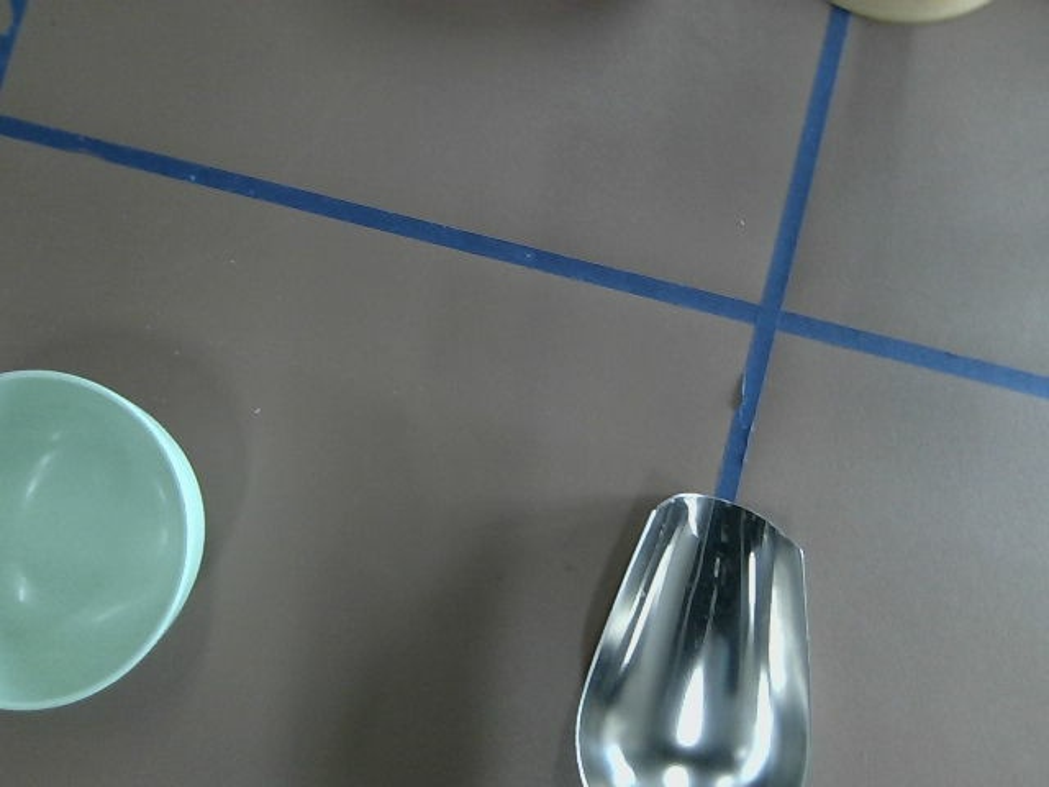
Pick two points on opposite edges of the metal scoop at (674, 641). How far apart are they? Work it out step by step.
Real size: about 9.3 cm
Edge pixels: (600, 641), (807, 641)
Size in pixels = 807 - 600 = 207 px
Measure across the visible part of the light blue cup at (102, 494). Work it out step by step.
Real size: about 12.7 cm
Edge pixels: (102, 387), (102, 687)
Size in pixels = 687 - 387 = 300 px
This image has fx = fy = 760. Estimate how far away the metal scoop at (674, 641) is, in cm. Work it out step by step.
Distance from the camera = focal length * real size / size in pixels = 760 * 9.3 / 207 = 34.1 cm
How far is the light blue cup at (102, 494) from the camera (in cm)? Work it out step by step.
Distance from the camera = focal length * real size / size in pixels = 760 * 12.7 / 300 = 32.2 cm
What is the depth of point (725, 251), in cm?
36.4
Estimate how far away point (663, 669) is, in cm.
32.1
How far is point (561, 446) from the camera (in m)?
0.358
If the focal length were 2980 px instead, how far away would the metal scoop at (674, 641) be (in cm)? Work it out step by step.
Distance from the camera = focal length * real size / size in pixels = 2980 * 9.3 / 207 = 133.9 cm
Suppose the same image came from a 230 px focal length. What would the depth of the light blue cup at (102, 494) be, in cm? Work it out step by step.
Distance from the camera = focal length * real size / size in pixels = 230 * 12.7 / 300 = 9.7 cm
